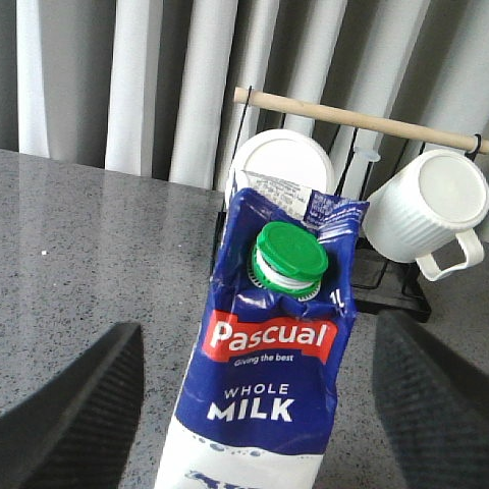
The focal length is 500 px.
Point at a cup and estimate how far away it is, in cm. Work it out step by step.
Pixel: (432, 204)
Edge pixels: (389, 258), (485, 179)
Span in the image = sqrt((485 - 389)^2 + (258 - 179)^2) = 124 px
Real span ≈ 11.3 cm
Depth = focal length * real span / span in the image = 500 * 11.3 / 124 = 45.6 cm
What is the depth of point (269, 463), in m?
0.216
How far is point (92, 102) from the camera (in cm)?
63.3
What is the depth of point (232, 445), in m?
0.210
